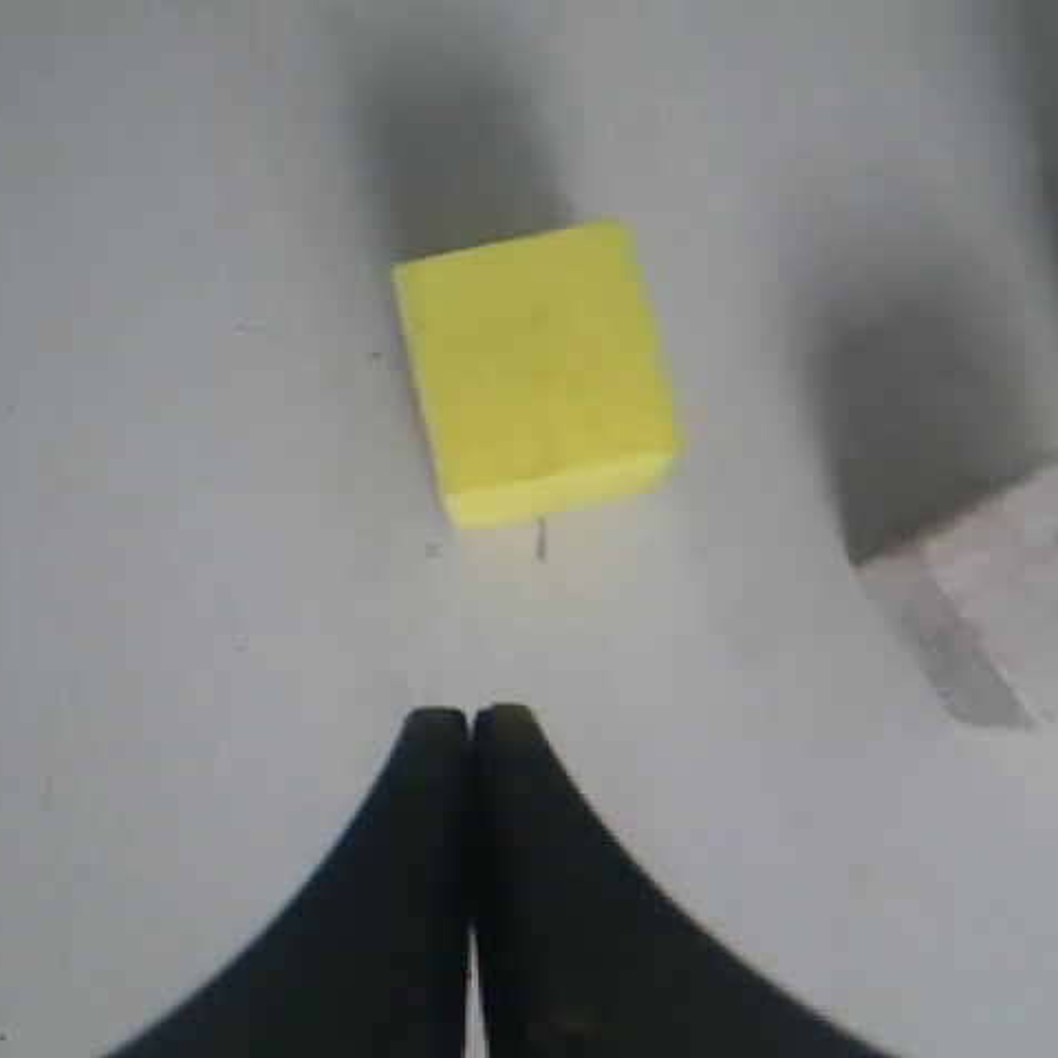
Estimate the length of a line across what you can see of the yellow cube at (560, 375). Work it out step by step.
Real span: about 6.0 cm
Edge pixels: (422, 407), (661, 353)
Span in pixels = sqrt((661 - 422)^2 + (407 - 353)^2) = 245 px
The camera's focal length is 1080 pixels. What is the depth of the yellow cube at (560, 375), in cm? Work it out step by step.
Distance from the camera = focal length * real span / span in pixels = 1080 * 6.0 / 245 = 26.4 cm
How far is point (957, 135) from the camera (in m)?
0.34
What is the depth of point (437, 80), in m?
0.35
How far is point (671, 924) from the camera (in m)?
0.08
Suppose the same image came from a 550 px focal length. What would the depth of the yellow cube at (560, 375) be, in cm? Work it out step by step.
Distance from the camera = focal length * real span / span in pixels = 550 * 6.0 / 245 = 13.5 cm
